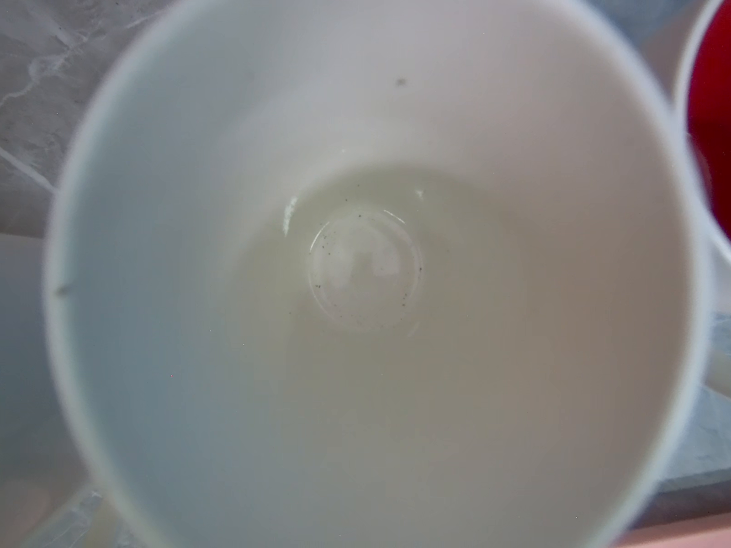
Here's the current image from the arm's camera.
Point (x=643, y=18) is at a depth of 6 in.
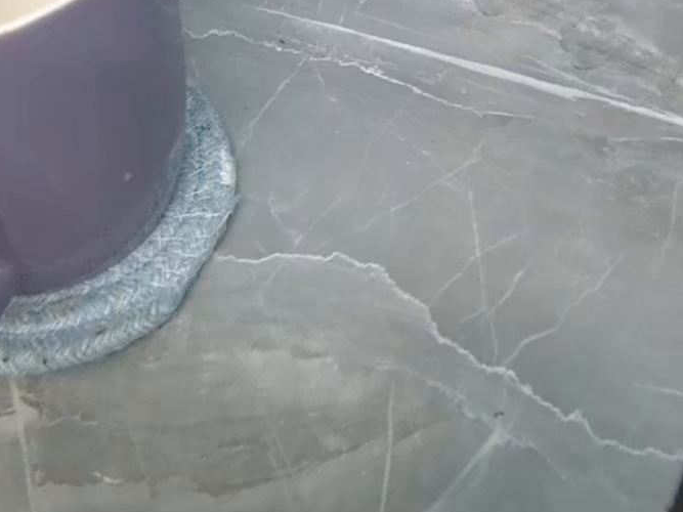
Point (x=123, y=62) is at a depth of 5 in.
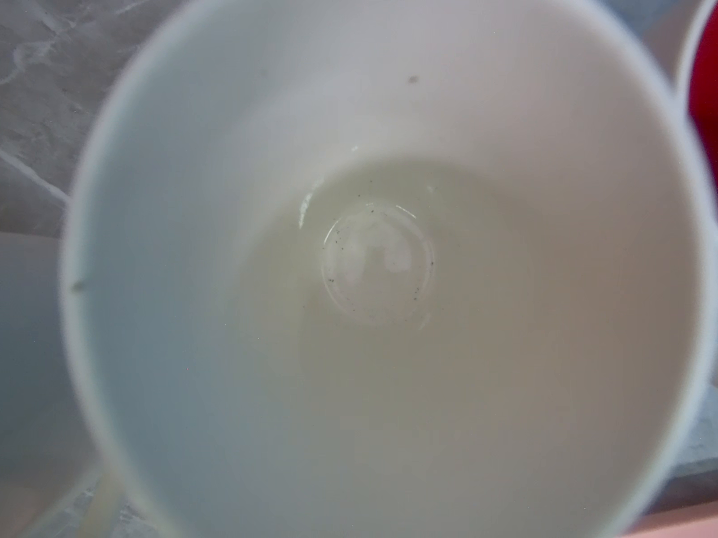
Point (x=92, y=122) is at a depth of 7 in.
